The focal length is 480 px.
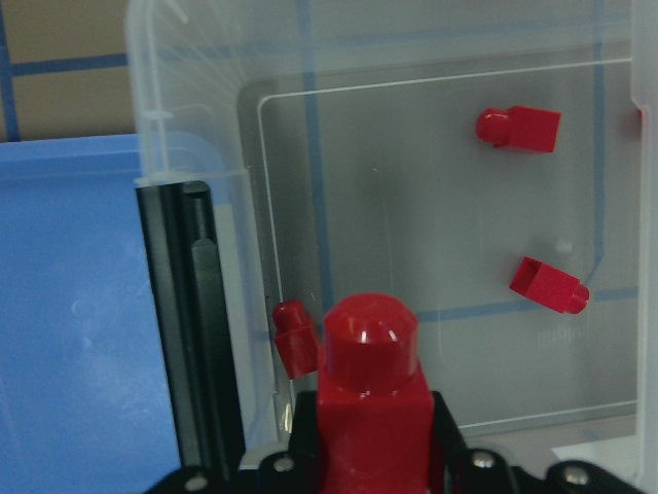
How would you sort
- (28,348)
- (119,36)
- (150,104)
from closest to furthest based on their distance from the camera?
(150,104), (119,36), (28,348)

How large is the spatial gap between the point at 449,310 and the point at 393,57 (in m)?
0.218

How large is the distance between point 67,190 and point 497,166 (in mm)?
355

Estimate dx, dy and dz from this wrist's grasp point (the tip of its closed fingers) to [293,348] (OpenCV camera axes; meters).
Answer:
(-0.043, 0.021, 0.215)

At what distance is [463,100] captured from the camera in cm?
39.5

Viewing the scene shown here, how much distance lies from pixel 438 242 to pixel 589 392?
20.1 centimetres

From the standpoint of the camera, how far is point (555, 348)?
42.8 cm

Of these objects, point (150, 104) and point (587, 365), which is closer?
point (150, 104)

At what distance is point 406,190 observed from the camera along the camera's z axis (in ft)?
1.319

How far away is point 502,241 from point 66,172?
0.366 meters

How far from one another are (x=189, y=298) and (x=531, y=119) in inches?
11.42

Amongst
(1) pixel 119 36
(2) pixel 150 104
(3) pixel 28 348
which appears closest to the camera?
(2) pixel 150 104

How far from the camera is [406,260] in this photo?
410mm

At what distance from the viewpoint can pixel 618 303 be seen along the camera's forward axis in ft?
1.397

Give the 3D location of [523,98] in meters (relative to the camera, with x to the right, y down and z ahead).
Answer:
(0.160, -0.125, 0.397)

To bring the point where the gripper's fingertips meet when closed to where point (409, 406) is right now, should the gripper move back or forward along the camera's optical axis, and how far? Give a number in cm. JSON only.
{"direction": "back", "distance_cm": 3.1}

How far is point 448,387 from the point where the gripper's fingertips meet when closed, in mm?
290

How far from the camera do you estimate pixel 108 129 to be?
385 mm

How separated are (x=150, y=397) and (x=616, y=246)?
0.428 meters

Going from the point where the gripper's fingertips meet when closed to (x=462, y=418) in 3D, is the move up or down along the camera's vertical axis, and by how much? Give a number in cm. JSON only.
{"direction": "down", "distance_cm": 9.6}

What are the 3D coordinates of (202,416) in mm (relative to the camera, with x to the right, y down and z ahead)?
(-64, 83, 236)

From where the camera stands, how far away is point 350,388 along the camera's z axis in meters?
0.133

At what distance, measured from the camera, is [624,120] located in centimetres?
40.5

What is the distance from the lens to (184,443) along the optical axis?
23.7 cm

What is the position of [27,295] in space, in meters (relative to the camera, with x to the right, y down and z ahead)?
(-0.253, 0.039, 0.395)

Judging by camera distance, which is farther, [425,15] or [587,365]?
[587,365]

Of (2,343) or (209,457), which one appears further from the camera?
(2,343)
